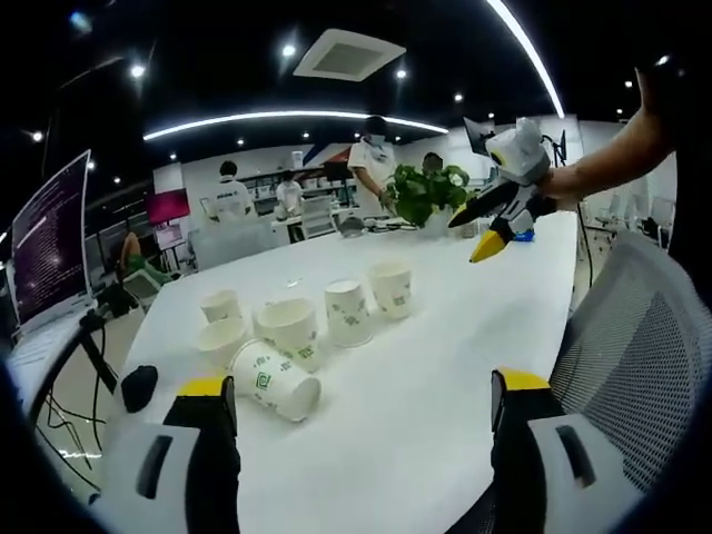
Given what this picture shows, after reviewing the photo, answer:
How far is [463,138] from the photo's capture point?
5068mm

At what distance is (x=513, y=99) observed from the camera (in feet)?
10.755

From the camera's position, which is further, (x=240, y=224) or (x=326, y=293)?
(x=240, y=224)

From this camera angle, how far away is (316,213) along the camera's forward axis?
10.358ft

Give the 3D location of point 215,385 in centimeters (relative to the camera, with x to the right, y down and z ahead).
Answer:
(-6.4, 5.2, 7.8)

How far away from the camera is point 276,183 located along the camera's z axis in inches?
195.84

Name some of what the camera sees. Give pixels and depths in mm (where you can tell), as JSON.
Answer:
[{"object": "white table", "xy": [445, 367], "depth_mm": 257}, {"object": "black mouse", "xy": [139, 387]}, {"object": "potted plant", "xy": [427, 189], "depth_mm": 807}, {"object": "grey mesh chair", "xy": [634, 334]}, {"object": "open laptop", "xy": [50, 249]}]

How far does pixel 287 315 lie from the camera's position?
0.268 meters

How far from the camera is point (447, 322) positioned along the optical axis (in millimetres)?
349

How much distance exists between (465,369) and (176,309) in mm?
740

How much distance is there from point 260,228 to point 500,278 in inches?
43.52

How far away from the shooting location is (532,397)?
0.062 m

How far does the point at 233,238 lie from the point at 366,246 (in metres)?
0.688

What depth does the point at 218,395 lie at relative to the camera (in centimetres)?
7.2

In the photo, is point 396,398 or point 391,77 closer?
point 396,398

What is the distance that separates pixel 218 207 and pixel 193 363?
2188 mm

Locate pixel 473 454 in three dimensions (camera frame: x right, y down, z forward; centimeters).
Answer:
(9.8, 16.4, 13.8)

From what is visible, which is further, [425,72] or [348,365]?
[425,72]
